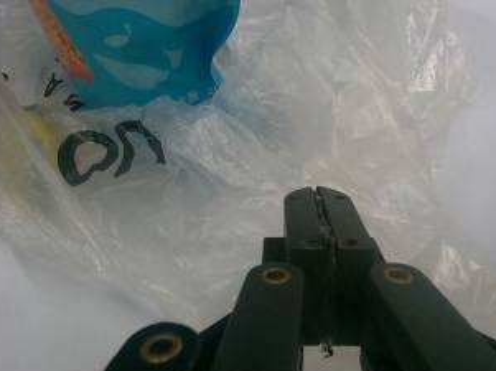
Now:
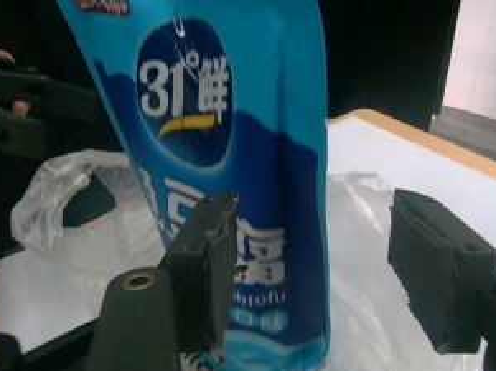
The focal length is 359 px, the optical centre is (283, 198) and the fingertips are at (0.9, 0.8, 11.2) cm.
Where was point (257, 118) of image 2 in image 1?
out of view
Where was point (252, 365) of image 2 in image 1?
[135, 66]
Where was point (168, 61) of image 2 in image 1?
out of view
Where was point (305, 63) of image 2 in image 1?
out of view
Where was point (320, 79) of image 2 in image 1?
out of view
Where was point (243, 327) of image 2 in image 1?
out of view
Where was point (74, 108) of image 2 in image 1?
out of view
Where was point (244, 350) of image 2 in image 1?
[110, 27]
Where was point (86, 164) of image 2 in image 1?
out of view
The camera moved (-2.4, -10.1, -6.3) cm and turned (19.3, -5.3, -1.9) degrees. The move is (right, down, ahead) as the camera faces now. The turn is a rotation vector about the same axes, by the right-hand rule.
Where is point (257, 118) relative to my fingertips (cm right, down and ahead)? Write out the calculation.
Same point in image 1: out of view, so can't triangulate
Depth by eye ≈ 13.4 cm
Right of the camera = (x − centre x) × depth / focal length = (257 − 283) × 13.4 / 359 = -1.0 cm
Down from the camera = (y − centre y) × depth / focal length = (118 − 198) × 13.4 / 359 = -3.0 cm
Offset = (right, down, depth) − fingertips = (-1.0, -3.0, 13.4) − (0.9, 0.8, 11.2) = (-1.9, -3.8, 2.2) cm
Is that point where the fingertips would close? no
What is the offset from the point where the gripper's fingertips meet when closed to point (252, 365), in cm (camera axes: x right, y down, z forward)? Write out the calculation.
Same point in image 1: (135, 66)
Lens distortion: small
Corrected for the turn = (135, 66) rotated by (-19.3, 5.3, 1.9) degrees = (183, 191)
Shift in y = 191 − 365 = -174 px
Pixels from centre = 191 − 198 = -7 px
Depth = (focal length × move down − pixels from centre × move ahead) / shift = (359 × (-10.1) − (-7) × (-6.3)) / (-174) = (-3625.9 − 44.1) / (-174) = -3670 / (-174) = 21.1 cm
Right of the camera = (x − centre x) × depth / focal length = (252 − 283) × 21.1 / 359 = -1.8 cm
Down from the camera = (y − centre y) × depth / focal length = (365 − 198) × 21.1 / 359 = 9.8 cm
Offset = (right, down, depth) − fingertips = (-1.8, 9.8, 21.1) − (0.9, 0.8, 11.2) = (-2.7, 9.0, 9.9) cm
Is that point where the fingertips would close? no
